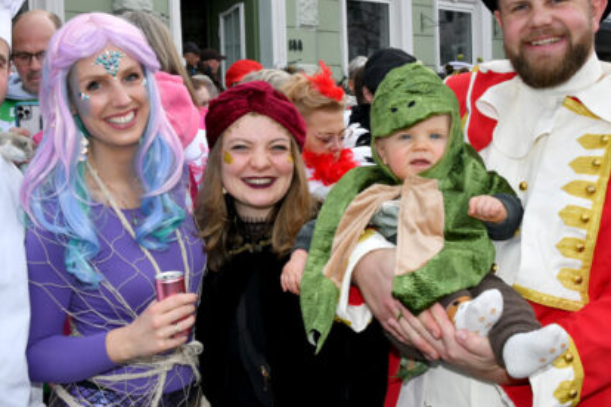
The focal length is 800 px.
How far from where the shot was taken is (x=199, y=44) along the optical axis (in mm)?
10348

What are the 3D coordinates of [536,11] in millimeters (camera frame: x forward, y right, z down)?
(2346, 665, -555)

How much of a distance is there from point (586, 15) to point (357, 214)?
88 centimetres

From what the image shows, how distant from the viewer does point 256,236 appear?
246 cm

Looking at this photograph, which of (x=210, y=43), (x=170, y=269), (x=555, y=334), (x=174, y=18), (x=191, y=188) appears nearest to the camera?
(x=555, y=334)

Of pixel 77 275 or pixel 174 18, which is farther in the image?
pixel 174 18

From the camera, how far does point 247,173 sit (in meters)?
2.41

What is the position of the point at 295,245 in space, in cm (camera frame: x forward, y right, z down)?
(237, -3, 12)

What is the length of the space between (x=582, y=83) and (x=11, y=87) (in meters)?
2.78

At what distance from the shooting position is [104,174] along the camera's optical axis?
2.37 m

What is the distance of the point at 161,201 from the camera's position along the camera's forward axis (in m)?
2.38

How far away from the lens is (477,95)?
103 inches

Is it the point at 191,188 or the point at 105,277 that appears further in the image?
the point at 191,188

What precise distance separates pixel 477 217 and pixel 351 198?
371mm

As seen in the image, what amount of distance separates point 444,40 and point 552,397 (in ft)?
38.7

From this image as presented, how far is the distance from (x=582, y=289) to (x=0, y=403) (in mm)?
1545

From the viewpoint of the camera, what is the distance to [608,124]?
2.24 m

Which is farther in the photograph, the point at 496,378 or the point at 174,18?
the point at 174,18

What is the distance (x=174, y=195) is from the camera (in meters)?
2.48

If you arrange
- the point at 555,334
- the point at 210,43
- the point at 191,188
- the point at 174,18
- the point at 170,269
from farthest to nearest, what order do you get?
1. the point at 210,43
2. the point at 174,18
3. the point at 191,188
4. the point at 170,269
5. the point at 555,334

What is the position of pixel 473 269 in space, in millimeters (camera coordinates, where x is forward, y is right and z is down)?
(2119, 436, 171)

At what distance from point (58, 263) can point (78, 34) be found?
0.65 metres

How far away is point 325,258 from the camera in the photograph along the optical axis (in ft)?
7.34
